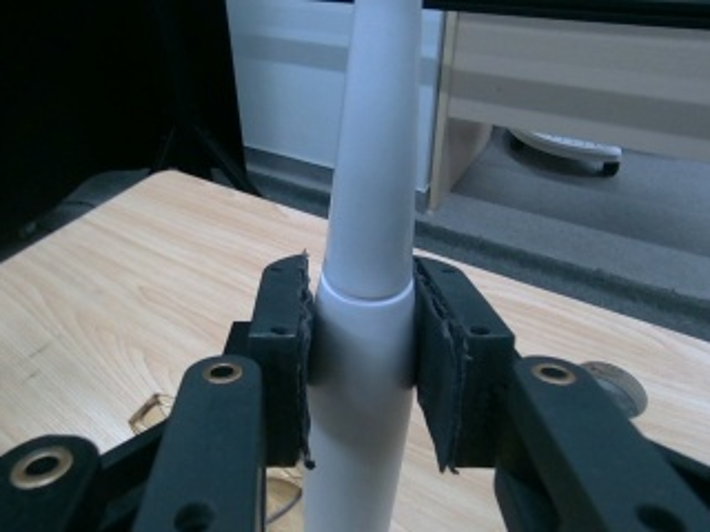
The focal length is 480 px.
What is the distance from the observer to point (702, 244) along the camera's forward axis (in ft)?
4.766

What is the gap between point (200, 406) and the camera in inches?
2.42

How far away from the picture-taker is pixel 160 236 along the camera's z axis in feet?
1.661

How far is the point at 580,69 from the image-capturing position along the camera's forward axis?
1.180 m

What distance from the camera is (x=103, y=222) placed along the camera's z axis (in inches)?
20.72

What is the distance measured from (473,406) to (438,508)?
25.0 cm

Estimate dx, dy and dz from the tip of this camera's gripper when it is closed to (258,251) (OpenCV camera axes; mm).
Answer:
(-98, -21, 373)

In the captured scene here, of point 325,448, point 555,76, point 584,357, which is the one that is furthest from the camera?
point 555,76

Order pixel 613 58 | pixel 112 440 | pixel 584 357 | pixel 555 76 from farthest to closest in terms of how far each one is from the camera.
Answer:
pixel 555 76 → pixel 613 58 → pixel 584 357 → pixel 112 440

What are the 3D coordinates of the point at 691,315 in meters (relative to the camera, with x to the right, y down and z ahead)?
(0.816, 0.122, 1.238)

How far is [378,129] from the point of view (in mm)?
77

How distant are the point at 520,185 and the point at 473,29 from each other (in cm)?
63.3

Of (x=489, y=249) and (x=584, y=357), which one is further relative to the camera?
(x=489, y=249)

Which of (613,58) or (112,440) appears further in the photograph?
(613,58)

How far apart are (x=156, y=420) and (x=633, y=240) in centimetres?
148.7

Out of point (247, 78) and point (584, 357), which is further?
point (247, 78)

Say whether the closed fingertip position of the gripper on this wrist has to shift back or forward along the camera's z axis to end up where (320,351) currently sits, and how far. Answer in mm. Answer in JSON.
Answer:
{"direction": "back", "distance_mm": 21}

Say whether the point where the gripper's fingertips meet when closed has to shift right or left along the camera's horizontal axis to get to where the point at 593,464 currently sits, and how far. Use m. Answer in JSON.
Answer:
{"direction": "right", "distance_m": 0.027}

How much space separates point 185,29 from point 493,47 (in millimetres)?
835

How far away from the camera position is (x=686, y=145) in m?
1.174

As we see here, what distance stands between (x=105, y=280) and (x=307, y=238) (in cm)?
20.4

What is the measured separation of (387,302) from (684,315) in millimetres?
1403

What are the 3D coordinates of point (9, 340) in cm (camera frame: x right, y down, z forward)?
(-29.8, 6.4, 39.1)

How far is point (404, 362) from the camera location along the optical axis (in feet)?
0.306

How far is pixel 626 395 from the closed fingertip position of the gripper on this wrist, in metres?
0.324

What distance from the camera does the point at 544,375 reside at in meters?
0.073

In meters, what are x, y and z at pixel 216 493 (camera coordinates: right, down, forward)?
(-0.014, 0.024, 0.049)
